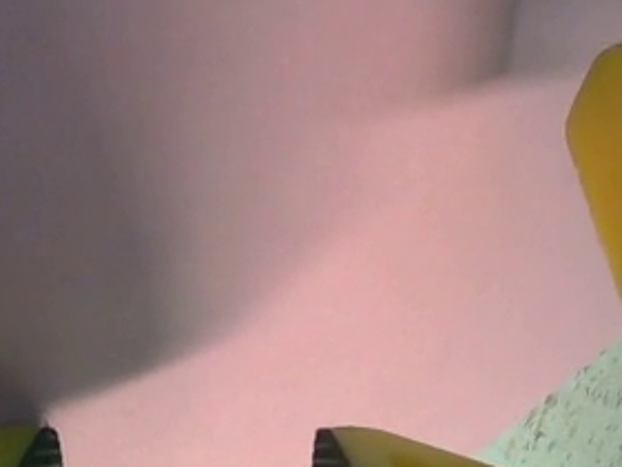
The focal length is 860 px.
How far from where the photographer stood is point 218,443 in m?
0.12

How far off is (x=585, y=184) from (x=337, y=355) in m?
0.04

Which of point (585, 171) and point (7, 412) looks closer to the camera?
point (7, 412)

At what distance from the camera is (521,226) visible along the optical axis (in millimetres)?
159

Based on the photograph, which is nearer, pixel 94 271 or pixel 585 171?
pixel 94 271

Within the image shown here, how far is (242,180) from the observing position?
0.10 m

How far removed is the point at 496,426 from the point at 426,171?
0.07 m

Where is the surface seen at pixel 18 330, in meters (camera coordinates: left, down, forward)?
(0.029, 0.010, 0.084)

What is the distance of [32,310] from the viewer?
84mm

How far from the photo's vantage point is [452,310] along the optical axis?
0.15 metres

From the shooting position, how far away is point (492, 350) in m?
0.17

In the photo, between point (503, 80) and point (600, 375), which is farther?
point (600, 375)

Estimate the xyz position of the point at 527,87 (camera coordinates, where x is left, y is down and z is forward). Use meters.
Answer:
(-0.034, -0.024, 0.143)

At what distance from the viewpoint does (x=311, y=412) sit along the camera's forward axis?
13.0cm

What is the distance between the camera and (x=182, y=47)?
0.09 m

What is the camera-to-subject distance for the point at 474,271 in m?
0.15

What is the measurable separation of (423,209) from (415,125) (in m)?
0.01

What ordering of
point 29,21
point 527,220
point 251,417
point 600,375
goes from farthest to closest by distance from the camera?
point 600,375
point 527,220
point 251,417
point 29,21

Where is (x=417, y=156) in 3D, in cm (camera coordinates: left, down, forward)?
(-1.5, -1.1, 12.6)

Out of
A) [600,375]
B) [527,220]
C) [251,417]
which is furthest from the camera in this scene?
[600,375]
